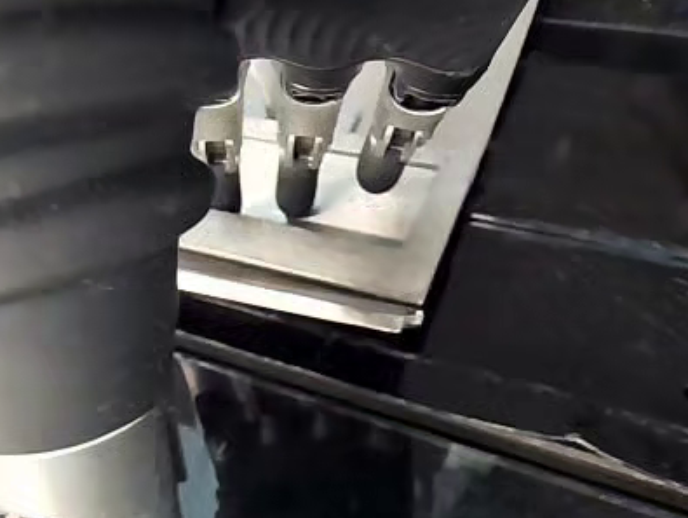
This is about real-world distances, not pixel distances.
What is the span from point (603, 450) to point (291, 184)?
0.120 m

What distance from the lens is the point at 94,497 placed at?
5.7 cm

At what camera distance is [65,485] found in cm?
5.5

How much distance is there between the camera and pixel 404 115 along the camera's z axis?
0.159 m

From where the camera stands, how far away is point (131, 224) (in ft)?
0.153

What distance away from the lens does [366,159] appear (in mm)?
202

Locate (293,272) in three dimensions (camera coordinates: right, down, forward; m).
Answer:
(-0.017, 0.005, 0.178)

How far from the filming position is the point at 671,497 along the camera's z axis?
13.3cm

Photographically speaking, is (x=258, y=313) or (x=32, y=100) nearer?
(x=32, y=100)

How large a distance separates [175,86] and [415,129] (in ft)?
0.414

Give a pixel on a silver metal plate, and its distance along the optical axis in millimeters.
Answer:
[316, 255], 184 millimeters

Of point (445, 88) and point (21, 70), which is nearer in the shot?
point (21, 70)

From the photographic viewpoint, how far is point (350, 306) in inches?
6.58

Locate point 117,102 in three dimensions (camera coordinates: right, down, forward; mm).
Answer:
(-18, -13, 43)

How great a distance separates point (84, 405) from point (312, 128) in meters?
0.148

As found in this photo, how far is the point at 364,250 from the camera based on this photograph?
0.188 meters

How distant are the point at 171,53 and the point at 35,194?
16 mm

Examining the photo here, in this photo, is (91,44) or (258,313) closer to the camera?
(91,44)
